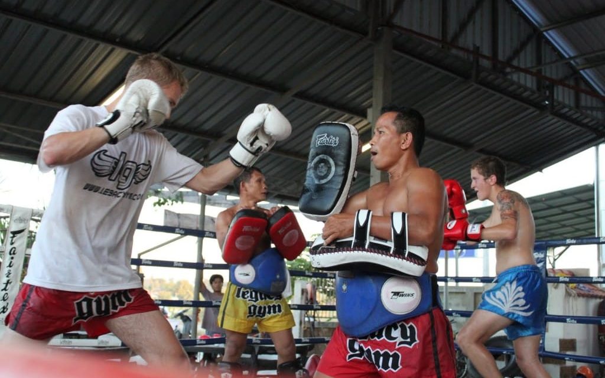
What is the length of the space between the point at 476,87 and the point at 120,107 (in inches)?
367

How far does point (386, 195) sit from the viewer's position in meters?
2.48

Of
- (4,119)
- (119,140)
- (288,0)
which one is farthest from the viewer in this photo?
(4,119)

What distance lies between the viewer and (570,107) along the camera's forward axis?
1209 cm

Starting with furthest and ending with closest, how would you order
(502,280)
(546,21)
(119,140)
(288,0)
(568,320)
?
(546,21) > (288,0) > (568,320) > (502,280) > (119,140)

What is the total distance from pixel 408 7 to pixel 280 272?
582cm

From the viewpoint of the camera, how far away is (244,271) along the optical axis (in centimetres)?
412

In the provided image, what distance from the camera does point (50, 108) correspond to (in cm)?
902

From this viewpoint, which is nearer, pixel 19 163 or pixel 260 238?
pixel 260 238

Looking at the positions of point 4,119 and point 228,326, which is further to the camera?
point 4,119

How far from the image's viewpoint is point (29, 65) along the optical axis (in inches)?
313

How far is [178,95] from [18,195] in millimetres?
8875

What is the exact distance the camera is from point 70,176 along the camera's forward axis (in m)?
2.16

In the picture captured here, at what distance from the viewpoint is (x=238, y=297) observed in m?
4.12

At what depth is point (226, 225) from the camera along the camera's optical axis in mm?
4277

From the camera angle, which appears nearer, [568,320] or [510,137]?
[568,320]

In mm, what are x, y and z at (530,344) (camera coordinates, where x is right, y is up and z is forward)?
(1286, -877, 3523)

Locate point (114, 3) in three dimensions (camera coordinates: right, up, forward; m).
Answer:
(-2.14, 2.12, 7.12)

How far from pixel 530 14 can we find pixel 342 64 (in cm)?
441

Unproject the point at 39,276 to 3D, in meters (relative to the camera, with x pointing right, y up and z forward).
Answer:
(-0.88, -0.29, 2.09)

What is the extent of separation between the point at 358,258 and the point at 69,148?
100 centimetres

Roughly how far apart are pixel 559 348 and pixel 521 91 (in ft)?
19.5

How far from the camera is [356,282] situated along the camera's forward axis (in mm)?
2293
